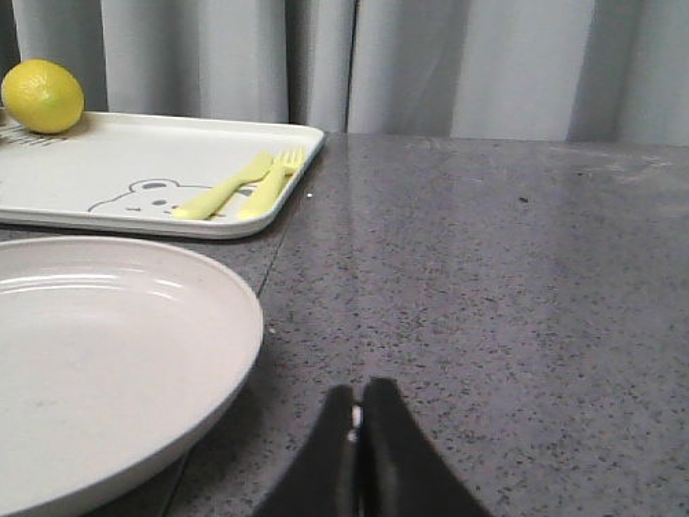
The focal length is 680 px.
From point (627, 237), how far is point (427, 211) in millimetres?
137

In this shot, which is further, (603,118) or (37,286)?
(603,118)

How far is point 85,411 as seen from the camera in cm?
26.7

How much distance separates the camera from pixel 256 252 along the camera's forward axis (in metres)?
0.416

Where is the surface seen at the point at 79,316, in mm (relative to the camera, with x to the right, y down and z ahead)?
(-128, 28, 330)

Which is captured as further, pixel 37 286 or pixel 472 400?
pixel 37 286

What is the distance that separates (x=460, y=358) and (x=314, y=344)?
68 mm

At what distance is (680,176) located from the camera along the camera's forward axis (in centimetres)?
59.2

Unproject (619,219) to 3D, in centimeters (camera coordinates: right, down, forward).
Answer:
(19.9, -2.8, 48.9)

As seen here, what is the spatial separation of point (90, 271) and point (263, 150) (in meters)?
0.287

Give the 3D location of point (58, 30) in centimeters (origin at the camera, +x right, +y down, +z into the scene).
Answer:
(-30.1, -24.0, 72.1)

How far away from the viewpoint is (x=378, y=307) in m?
0.355

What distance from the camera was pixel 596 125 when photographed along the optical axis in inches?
27.73

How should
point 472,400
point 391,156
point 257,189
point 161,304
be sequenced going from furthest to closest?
1. point 391,156
2. point 257,189
3. point 161,304
4. point 472,400

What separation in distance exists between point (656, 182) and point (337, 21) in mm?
330

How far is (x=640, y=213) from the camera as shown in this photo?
1.637ft

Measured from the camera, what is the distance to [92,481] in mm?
194

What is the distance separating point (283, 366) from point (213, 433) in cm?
5.2

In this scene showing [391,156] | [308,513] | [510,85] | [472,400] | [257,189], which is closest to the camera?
[308,513]

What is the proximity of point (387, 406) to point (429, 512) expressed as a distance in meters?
0.028

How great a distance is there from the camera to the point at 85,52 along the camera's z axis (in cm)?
74.0

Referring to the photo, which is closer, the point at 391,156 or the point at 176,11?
the point at 391,156

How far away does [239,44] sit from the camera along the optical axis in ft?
2.218
